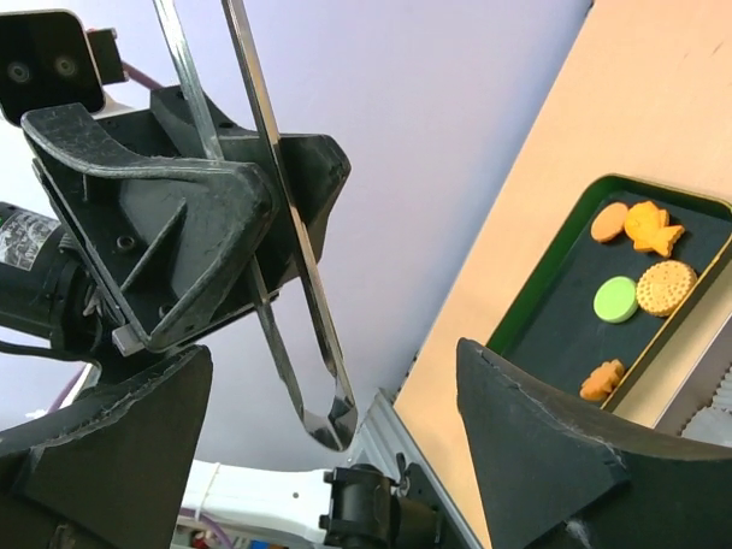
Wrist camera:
For 'the gripper does not have the orange cookie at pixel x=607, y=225 on its ___ side' to be inaccurate in the camera view, which word goes in the blank, left or right?
right
Which side of the image is free of the orange fish, left or right?
left
